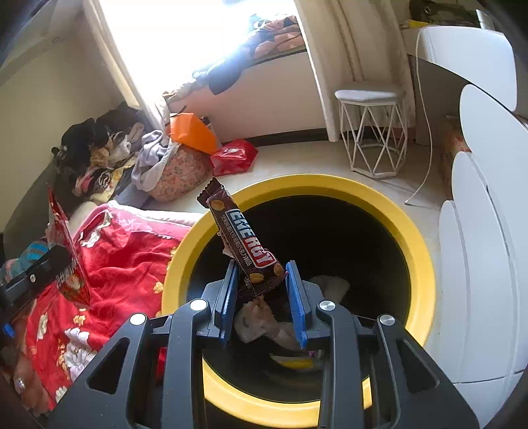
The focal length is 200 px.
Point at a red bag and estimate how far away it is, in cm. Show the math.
Location: (233, 157)
Endpoints: (211, 161), (257, 152)
Size in pixels = √((257 − 211)² + (161 − 152)²) = 47 px
Actual size ≈ 36.5 cm
Depth = focal length × actual size / size in pixels = 200 × 36.5 / 47 = 155.3 cm
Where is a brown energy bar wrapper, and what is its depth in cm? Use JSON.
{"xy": [243, 238], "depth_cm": 11.7}
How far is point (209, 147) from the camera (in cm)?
149.6
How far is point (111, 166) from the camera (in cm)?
139.9
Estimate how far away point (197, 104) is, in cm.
145.2
